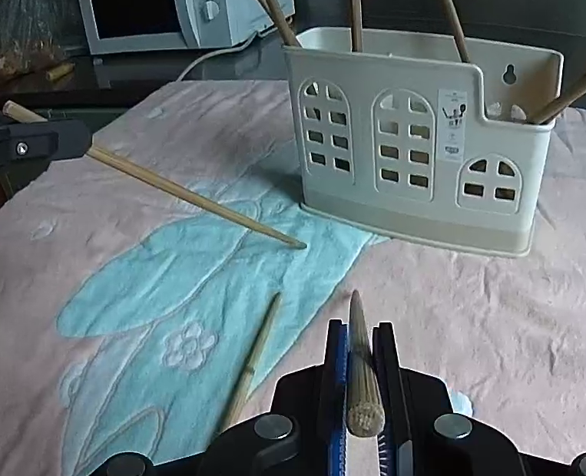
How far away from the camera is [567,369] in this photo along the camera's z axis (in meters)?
0.239

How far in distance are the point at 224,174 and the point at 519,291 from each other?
0.302m

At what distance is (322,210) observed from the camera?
0.395 metres

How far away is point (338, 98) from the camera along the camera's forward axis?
319 millimetres

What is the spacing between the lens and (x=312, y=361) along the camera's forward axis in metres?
0.282

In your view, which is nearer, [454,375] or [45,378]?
[454,375]

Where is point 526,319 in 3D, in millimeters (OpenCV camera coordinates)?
(149, 55, 277)

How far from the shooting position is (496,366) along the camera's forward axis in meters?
0.255

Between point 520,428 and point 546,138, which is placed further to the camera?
point 546,138

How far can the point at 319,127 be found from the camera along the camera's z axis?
1.136ft

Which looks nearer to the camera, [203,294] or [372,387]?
[372,387]

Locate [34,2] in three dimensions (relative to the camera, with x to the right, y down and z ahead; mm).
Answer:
(-721, -613, 1024)

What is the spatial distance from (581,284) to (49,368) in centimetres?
37.9

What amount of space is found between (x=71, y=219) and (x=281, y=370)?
0.934 feet

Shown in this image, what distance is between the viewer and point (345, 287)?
0.327 m

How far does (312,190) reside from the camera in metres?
0.388

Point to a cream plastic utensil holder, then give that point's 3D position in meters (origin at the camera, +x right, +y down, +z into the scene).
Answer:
(417, 149), at (0.084, -0.060, 0.309)

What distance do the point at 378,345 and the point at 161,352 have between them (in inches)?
8.90
